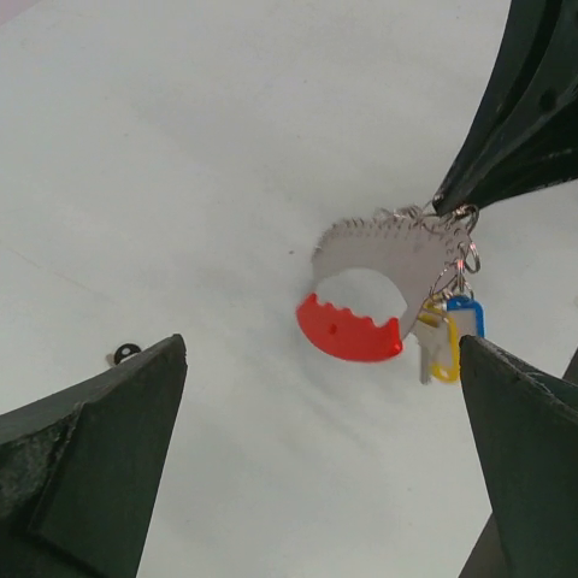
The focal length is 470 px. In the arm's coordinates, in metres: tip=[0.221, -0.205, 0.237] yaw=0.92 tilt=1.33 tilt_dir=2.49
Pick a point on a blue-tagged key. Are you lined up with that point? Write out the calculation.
Blue-tagged key: at (467, 312)
Where the gripper would land if it went straight down: (323, 448)
Offset right in the image: about 0.078 m
Offset up in the image: about 0.049 m
Image right, in the arm's axes = (cos(yaw), sin(yaw)) = (cos(0.92), sin(0.92)) = (0.606, 0.796)
Image up, in the arm's axes = (-sin(yaw), cos(yaw)) = (-0.796, 0.606)
Move = offset right * image right + offset up * image up = 0.078 * (0.606, 0.796) + 0.049 * (-0.796, 0.606) = (0.008, 0.092) m
New position = tip + move = (0.221, -0.205) + (0.008, 0.092) = (0.229, -0.113) m
Distance to move = sqrt(0.008^2 + 0.092^2) = 0.092 m
Lined up (within 0.02 m)? 0.092 >= 0.02, so no
